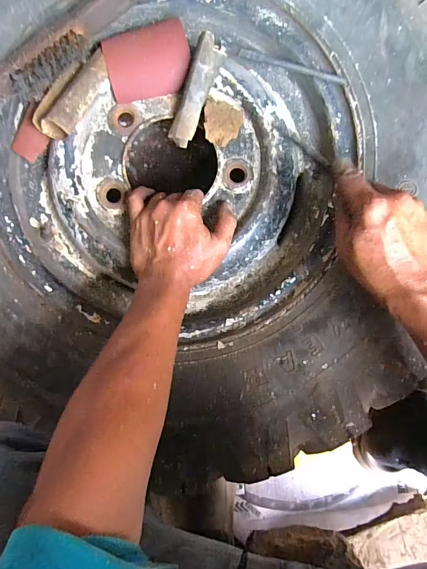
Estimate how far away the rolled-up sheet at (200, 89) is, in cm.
43.2
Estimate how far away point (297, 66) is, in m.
0.439
